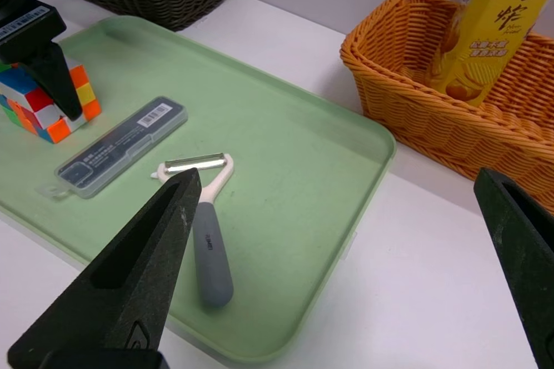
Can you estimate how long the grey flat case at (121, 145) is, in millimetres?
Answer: Approximately 124 millimetres.
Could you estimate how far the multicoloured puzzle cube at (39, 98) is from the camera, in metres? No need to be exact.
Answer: That's 0.29 metres.
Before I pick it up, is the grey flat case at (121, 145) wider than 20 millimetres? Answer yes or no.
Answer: yes
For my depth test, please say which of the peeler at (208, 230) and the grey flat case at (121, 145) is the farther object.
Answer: The grey flat case sits farther back.
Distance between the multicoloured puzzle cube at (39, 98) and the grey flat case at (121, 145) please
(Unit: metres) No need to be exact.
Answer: It comes to 0.07 metres.
